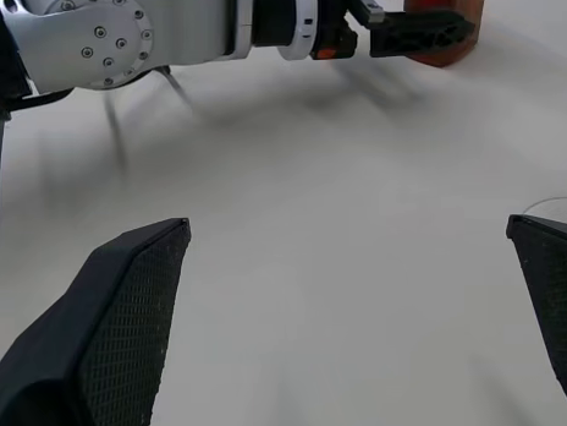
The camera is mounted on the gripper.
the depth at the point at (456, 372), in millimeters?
Approximately 185 mm.
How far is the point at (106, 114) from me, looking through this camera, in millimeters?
Approximately 348 mm.
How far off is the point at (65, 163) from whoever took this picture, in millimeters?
Approximately 313 mm.
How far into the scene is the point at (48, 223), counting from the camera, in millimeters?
Approximately 276 mm.
